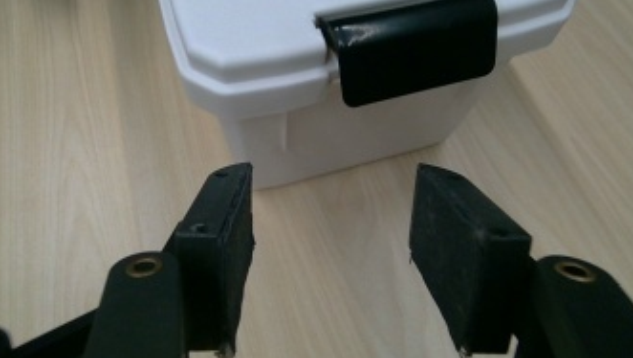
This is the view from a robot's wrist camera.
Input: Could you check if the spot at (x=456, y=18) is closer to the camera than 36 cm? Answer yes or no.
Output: Yes
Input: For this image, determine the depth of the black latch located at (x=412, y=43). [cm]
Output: That's 15.7 cm.
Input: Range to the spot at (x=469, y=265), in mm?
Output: About 76 mm.
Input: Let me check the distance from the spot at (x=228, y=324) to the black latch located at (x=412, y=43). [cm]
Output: My estimate is 12.4 cm.
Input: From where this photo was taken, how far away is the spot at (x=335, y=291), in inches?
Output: The depth is 10.4 in.
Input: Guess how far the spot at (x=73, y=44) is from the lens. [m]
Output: It's roughly 0.319 m from the lens.
